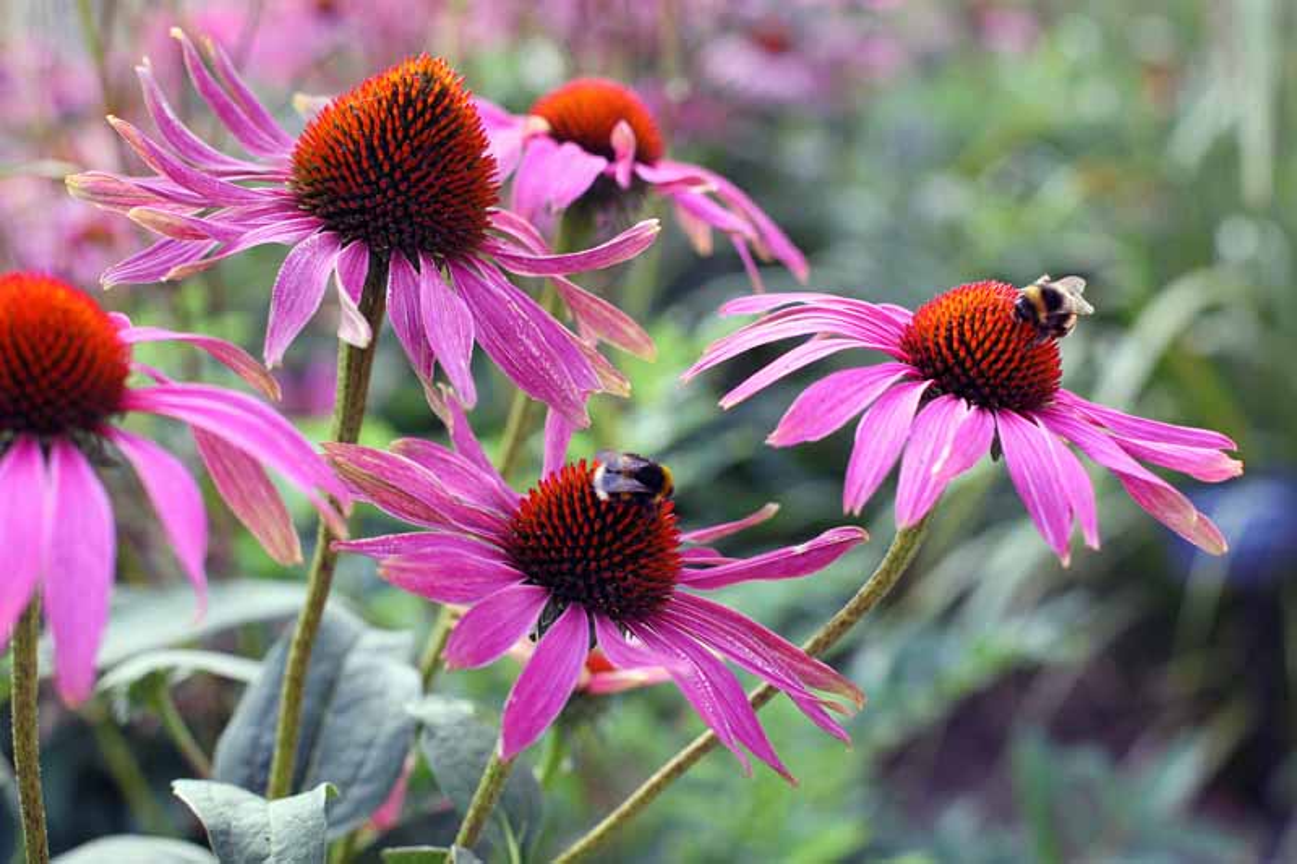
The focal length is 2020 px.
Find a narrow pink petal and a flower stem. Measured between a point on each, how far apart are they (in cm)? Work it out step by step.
Narrow pink petal: pixel (77, 568), depth ≈ 30.2 cm
Flower stem: pixel (325, 556), depth ≈ 37.6 cm
Gap across the image ≈ 2.5 cm
Depth gap = 37.6 − 30.2 = 7.4 cm
Straight-line distance = √(gap across the image² + depth gap²) = √(2.5² + 7.4²) = 7.8 cm
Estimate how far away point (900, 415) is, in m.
0.37
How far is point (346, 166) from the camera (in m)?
0.39
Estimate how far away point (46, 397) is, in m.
0.33
